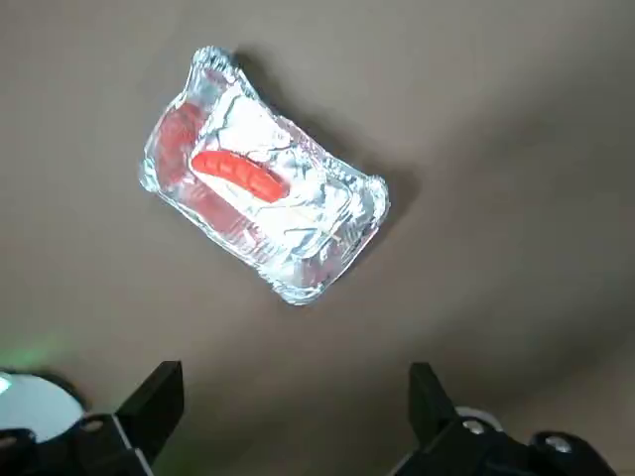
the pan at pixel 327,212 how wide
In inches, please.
5.7 in
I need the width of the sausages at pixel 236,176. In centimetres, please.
3.1 cm
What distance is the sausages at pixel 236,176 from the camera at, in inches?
15.8 in
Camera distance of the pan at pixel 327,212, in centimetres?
39.6 cm
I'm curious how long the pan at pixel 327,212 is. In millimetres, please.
231 mm
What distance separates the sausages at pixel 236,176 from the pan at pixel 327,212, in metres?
0.102 m
